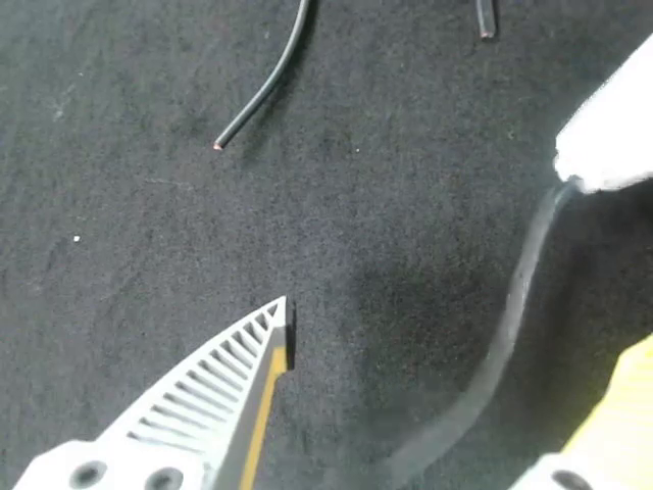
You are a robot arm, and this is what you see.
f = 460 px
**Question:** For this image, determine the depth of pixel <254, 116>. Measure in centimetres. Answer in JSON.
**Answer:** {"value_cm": 16.1}

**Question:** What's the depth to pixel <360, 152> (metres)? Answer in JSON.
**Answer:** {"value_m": 0.150}

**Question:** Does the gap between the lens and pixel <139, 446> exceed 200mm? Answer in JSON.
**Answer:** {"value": false}

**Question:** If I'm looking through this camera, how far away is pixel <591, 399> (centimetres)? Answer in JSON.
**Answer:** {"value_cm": 12.8}

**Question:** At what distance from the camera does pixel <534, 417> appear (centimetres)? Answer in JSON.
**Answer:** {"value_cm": 13.2}

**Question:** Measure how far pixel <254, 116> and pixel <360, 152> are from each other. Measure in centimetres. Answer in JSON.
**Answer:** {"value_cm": 4.0}

